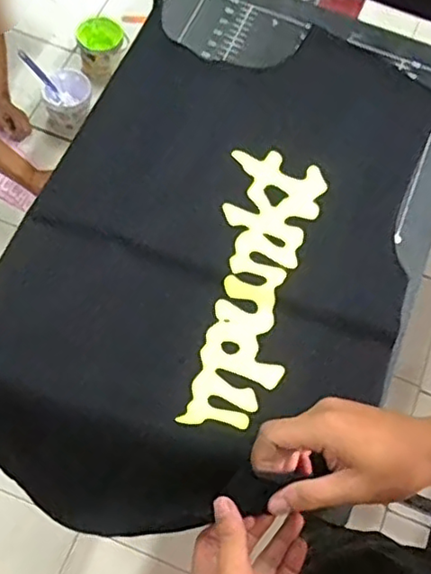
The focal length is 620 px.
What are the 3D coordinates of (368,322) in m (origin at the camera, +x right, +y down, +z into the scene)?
(0.154, 0.037, 0.633)

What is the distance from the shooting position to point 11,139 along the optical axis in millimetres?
1816

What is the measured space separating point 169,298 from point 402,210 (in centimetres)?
28.2

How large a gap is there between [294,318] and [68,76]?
1.418 meters

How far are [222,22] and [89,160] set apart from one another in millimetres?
281

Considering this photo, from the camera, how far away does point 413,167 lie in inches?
29.15

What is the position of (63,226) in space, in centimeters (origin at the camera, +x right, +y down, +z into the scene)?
(-15.6, -6.1, 63.5)

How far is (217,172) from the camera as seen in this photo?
698mm

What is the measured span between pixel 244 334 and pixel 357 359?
0.114m

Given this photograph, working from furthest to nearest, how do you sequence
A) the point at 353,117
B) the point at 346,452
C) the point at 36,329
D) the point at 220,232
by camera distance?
the point at 353,117, the point at 220,232, the point at 36,329, the point at 346,452

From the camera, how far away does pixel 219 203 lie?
67.9cm

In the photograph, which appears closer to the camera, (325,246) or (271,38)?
(325,246)

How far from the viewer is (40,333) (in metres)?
0.583

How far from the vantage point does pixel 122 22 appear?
195.5cm

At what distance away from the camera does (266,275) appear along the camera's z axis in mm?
636

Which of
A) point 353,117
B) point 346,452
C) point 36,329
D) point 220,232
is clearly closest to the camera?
point 346,452

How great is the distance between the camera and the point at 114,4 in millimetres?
2187

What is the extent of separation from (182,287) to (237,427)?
6.19 inches

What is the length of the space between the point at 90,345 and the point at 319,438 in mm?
256

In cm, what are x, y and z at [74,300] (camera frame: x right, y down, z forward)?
(-14.0, 1.3, 60.6)

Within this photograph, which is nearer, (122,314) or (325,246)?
(122,314)

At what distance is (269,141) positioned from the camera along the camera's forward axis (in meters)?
0.724

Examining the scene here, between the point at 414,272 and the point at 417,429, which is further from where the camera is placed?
the point at 414,272
